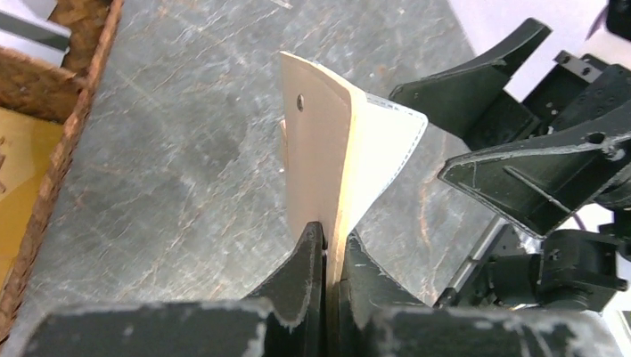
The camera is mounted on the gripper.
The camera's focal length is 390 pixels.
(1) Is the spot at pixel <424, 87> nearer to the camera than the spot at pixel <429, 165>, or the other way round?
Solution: The spot at pixel <424, 87> sits closer.
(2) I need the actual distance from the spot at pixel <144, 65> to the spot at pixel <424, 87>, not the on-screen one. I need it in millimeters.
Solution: I get 218 millimeters.
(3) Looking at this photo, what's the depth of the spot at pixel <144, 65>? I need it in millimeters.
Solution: Looks like 312 millimeters.
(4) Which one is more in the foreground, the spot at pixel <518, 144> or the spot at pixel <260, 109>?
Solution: The spot at pixel <518, 144>.
